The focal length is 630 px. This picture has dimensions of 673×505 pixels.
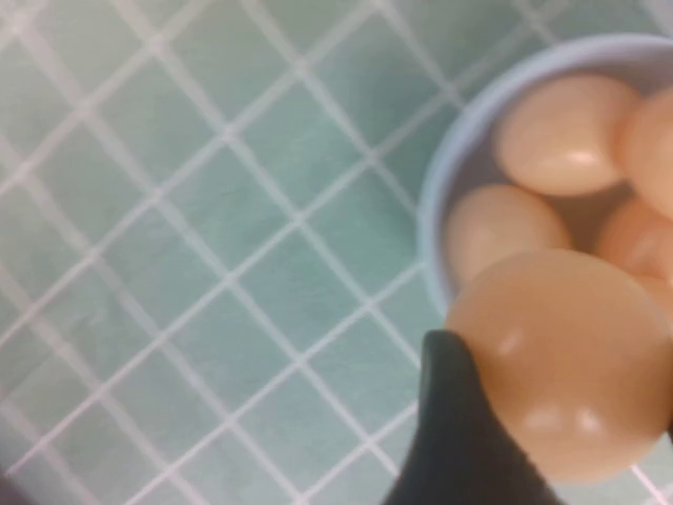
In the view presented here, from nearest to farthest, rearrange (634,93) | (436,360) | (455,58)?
(436,360), (634,93), (455,58)

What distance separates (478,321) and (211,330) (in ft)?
0.589

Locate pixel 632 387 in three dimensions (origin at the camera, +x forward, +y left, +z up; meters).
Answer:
(0.112, -0.053, -0.022)

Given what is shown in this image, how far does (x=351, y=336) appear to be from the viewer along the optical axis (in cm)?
27.5

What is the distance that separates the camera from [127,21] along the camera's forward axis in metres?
0.270

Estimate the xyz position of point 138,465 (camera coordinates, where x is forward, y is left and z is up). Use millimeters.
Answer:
(295, 87, -95)

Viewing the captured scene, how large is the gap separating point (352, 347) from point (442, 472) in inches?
8.15

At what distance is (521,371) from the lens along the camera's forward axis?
115mm

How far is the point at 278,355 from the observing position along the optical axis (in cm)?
28.0

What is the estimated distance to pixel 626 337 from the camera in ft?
0.377

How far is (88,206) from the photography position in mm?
282

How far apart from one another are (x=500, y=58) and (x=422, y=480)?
0.220 m

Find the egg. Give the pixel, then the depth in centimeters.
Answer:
(572, 364), 11.3 centimeters

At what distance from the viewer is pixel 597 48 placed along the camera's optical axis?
0.207 meters

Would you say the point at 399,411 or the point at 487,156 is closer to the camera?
the point at 487,156

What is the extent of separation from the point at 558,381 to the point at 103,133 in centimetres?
22.8

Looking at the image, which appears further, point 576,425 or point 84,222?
point 84,222

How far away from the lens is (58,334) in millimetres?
291
